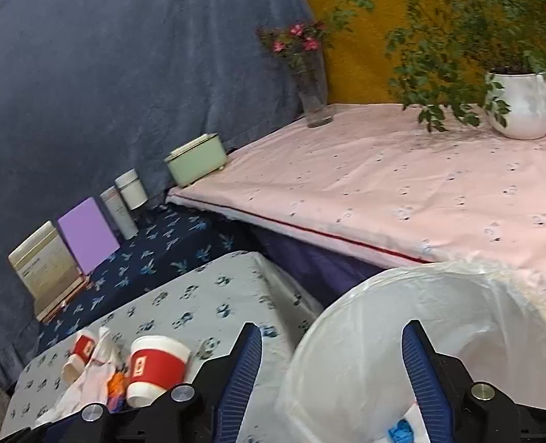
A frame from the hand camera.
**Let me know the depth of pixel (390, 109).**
In this image, the depth of pixel (390, 109) is roughly 98.6 cm.

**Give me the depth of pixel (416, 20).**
Relative to the camera, pixel (416, 20) sits at a depth of 60.4 cm.

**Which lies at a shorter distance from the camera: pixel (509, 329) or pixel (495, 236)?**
In the comparison between pixel (509, 329) and pixel (495, 236), the closer to the camera is pixel (509, 329).

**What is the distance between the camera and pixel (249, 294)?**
Measured from the camera, pixel (249, 294) is 45.4 cm away.

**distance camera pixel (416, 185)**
The distance from the camera to pixel (416, 185) is 47.5 cm.

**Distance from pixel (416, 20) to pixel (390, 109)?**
The distance separating pixel (390, 109) and pixel (416, 20) is roughly 40.3 cm.

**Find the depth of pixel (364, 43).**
From the viewpoint of this photo, pixel (364, 43) is 94.7 cm away.

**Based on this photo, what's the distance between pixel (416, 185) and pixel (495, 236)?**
Measured in 3D, the distance from pixel (416, 185) to pixel (495, 236) is 19.3 cm.

